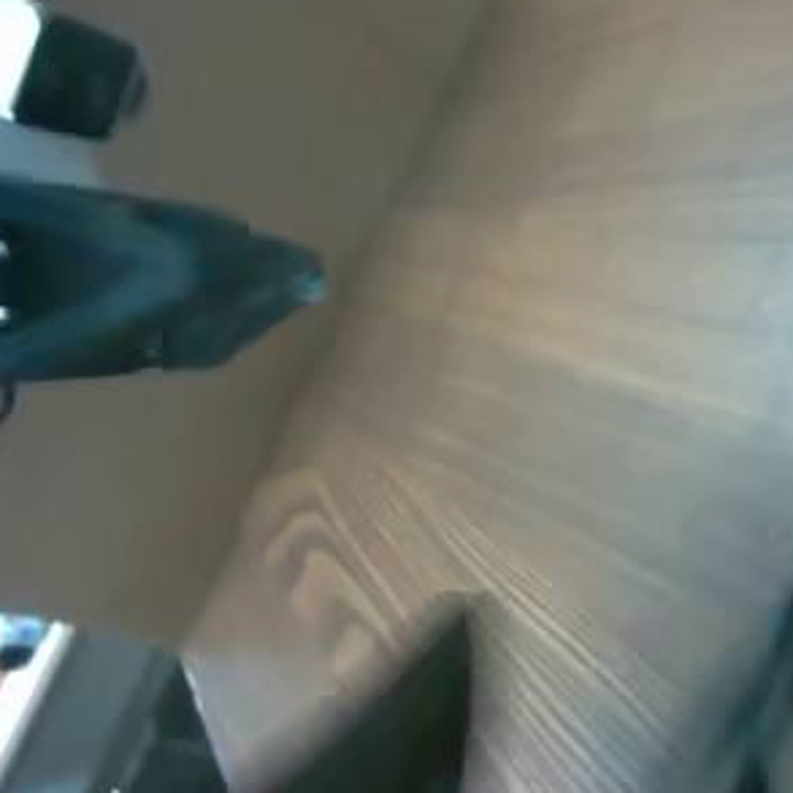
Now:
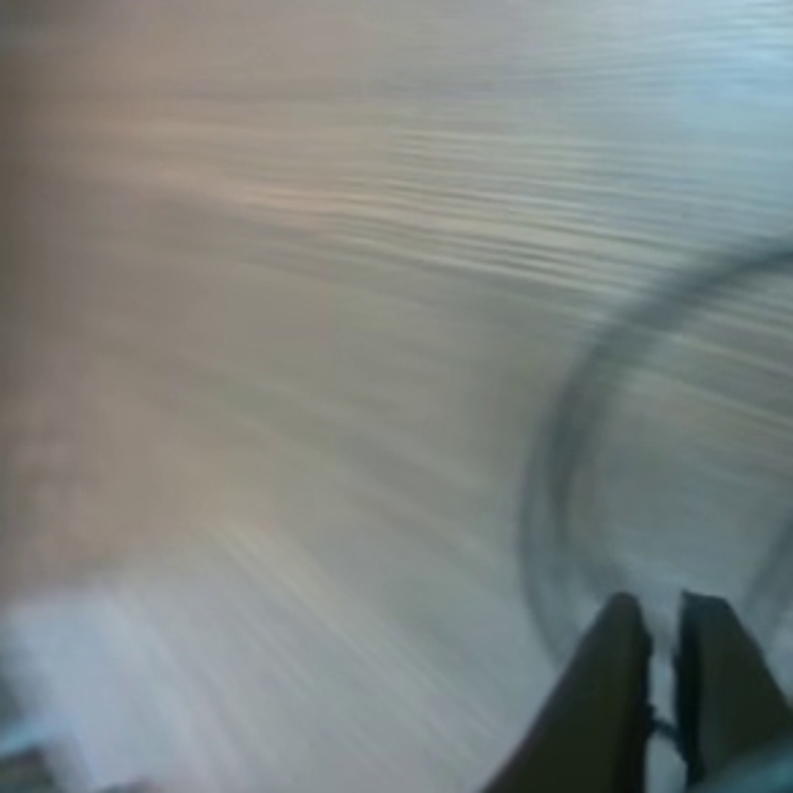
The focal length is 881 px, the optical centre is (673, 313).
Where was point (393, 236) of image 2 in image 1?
[761, 433]
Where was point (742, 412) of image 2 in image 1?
out of view
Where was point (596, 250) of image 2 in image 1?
out of view
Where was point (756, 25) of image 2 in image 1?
out of view
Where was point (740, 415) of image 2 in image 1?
out of view
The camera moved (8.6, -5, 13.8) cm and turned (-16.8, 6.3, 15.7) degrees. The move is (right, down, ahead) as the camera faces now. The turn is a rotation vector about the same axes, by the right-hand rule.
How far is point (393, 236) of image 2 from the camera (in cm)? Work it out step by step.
Match in image 1: (761, 433)
Lens distortion: small
With the camera's turn undone = (761, 433) rotated by (16.8, -6.3, -15.7) degrees = (658, 161)
Disparity in x = 658 - 393 = 265 px
Pixels from centre = 658 - 673 = -15 px
Depth = (focal length · move right - pixels from centre · move ahead) / disparity = (881 · 8.6 - (-15) · 13.8) / 265 = (7576.6 - (-207)) / 265 = 7783.6 / 265 = 29.4 cm
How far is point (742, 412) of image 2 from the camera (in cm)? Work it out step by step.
Match in image 1: out of view, so can't triangulate
Depth by eye ≈ 19.3 cm
